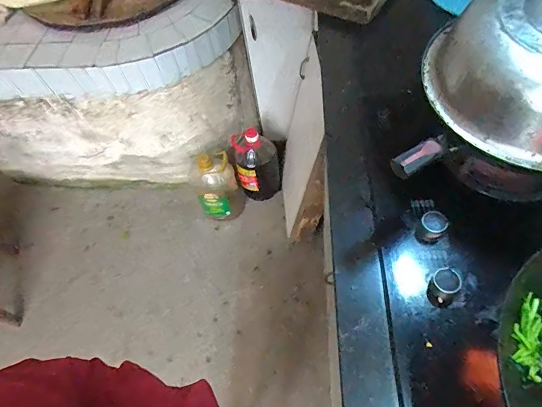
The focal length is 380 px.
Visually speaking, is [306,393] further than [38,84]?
Yes

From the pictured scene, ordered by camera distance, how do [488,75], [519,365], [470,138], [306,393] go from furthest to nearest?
[306,393] > [470,138] > [488,75] > [519,365]

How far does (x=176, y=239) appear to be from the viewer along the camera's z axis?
1498mm

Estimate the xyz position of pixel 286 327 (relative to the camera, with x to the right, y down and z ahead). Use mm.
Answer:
(52, 429, 1319)

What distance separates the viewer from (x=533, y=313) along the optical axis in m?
0.425

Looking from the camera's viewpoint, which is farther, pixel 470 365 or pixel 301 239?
pixel 301 239

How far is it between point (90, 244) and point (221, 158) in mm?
700

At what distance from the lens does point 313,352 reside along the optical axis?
1.244 meters

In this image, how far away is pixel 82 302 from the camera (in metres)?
1.417

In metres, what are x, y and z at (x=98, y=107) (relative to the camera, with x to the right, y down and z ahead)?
(-0.519, -0.286, 1.138)

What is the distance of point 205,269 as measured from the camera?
1414mm

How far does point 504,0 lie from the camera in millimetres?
470

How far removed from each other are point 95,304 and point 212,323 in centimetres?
45.3

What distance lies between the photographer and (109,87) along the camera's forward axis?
3.452ft

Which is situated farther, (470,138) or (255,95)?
(255,95)

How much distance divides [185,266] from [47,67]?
0.787 m

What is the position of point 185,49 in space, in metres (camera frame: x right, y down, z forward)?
(-0.226, -0.409, 1.007)

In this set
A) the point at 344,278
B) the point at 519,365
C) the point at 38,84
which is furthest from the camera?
the point at 38,84

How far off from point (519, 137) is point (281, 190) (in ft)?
3.515

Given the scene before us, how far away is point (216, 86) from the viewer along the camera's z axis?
3.972 feet

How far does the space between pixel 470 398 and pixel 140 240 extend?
51.76 inches

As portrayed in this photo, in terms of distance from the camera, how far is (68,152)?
135.9 cm

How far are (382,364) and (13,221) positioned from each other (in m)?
1.602
